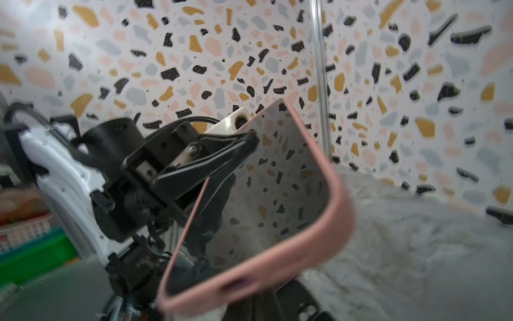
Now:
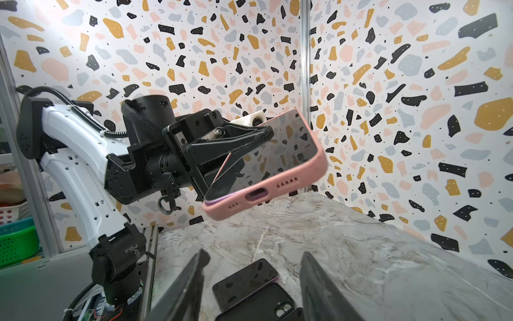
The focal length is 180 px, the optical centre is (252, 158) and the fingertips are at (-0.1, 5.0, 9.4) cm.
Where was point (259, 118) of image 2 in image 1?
[243, 116]
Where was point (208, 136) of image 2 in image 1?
[180, 159]
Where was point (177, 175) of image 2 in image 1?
[156, 211]
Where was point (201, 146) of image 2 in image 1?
[170, 177]
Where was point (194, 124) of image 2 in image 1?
[159, 148]
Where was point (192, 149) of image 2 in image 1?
[159, 183]
